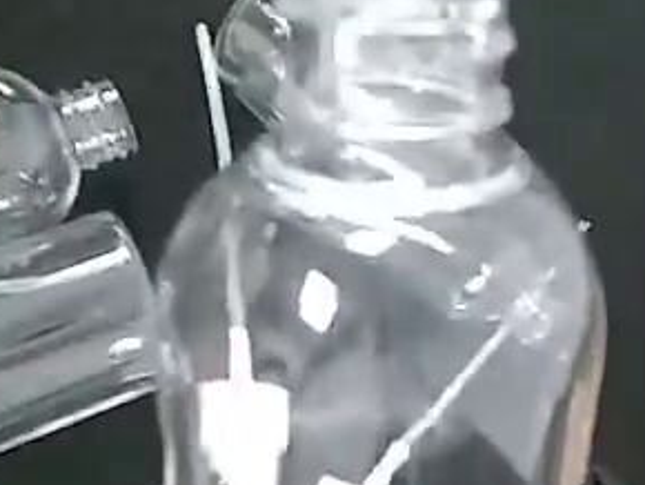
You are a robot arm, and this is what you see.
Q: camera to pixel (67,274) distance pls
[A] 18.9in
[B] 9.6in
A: [B] 9.6in
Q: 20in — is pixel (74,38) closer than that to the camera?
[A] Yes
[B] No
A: [A] Yes
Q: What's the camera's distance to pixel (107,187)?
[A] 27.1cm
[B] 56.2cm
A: [A] 27.1cm
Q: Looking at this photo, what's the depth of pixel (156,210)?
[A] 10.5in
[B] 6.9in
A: [A] 10.5in
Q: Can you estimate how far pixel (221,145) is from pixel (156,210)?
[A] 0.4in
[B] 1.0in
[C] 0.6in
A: [B] 1.0in
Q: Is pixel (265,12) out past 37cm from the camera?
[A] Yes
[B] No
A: [B] No
